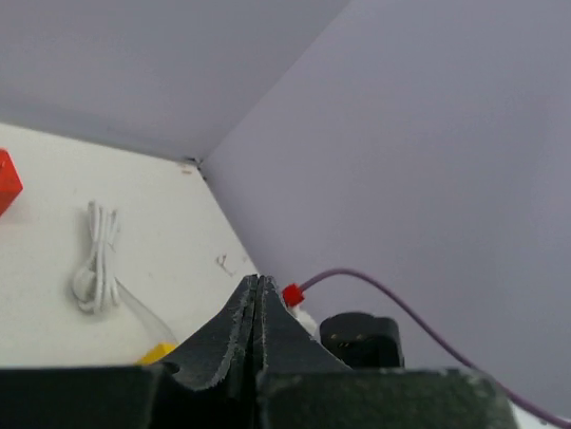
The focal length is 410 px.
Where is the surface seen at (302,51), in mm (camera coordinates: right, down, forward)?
(35, -341, 862)

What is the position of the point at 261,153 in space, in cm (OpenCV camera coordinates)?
(-5.4, -13.3, 90.9)

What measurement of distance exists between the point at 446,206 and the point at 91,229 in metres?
0.570

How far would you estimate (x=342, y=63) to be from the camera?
82.9cm

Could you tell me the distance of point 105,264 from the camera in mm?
544

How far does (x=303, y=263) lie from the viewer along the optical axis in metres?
0.838

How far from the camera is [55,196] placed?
559 millimetres

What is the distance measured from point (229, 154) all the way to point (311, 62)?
273 mm

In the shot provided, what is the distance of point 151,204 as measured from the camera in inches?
27.80

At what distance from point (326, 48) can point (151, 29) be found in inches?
14.51

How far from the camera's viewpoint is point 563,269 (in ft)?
2.039

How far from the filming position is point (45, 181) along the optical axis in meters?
0.564

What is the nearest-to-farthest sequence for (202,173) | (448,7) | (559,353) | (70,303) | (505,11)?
(70,303) → (559,353) → (505,11) → (448,7) → (202,173)

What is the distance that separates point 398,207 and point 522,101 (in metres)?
0.262

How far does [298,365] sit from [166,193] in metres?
0.724

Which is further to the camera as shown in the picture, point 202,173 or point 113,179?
point 202,173

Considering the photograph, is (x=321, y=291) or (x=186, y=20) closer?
(x=186, y=20)

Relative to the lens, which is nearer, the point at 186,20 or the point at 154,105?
the point at 186,20

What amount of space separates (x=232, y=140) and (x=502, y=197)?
0.571 m

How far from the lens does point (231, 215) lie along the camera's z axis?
93.5 centimetres

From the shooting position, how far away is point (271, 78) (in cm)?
87.7

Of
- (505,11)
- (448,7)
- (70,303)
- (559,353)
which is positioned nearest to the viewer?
(70,303)

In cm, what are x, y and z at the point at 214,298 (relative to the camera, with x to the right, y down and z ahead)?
(-11.5, 13.7, 66.7)
